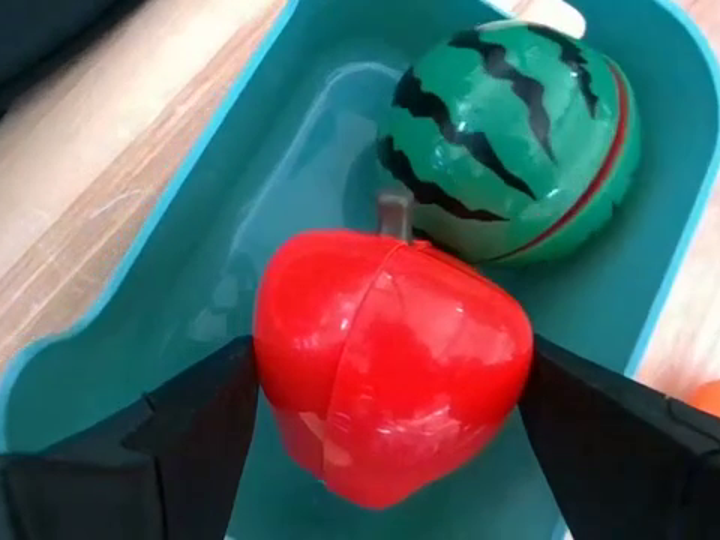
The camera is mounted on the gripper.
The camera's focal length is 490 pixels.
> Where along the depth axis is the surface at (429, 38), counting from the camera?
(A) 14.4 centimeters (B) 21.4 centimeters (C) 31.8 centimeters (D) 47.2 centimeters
(A) 14.4 centimeters
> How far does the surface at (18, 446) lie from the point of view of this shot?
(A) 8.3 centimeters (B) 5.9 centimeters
(A) 8.3 centimeters
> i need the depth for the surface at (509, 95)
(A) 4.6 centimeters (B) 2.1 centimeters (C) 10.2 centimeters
(C) 10.2 centimeters
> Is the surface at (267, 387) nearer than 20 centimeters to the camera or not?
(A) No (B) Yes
(B) Yes
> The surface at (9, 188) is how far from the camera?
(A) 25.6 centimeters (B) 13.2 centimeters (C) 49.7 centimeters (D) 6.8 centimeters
(B) 13.2 centimeters
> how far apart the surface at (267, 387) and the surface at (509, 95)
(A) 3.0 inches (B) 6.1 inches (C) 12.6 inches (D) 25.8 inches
(A) 3.0 inches
